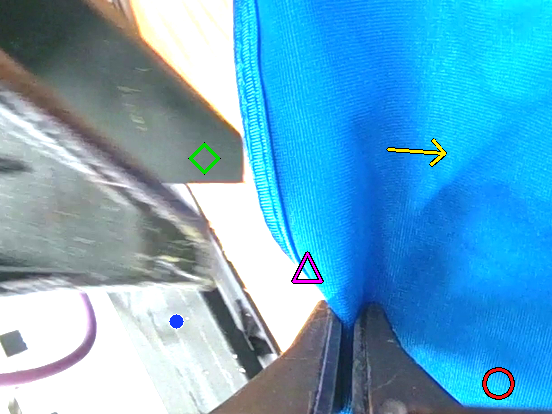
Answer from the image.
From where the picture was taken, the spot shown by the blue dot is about 12.1 in away.
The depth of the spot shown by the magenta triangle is 4.9 in.
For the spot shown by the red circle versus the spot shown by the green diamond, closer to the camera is the spot shown by the red circle.
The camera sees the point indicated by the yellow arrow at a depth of 4.9 in.
